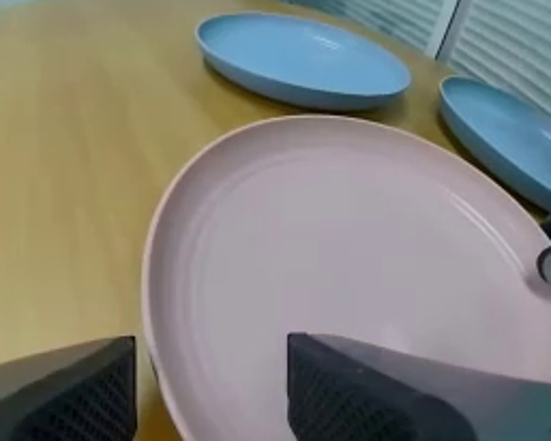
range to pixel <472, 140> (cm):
28.8
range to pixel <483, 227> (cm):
18.0
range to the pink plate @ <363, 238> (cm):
16.1
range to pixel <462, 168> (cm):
18.4
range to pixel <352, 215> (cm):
16.5
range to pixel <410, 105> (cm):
36.5
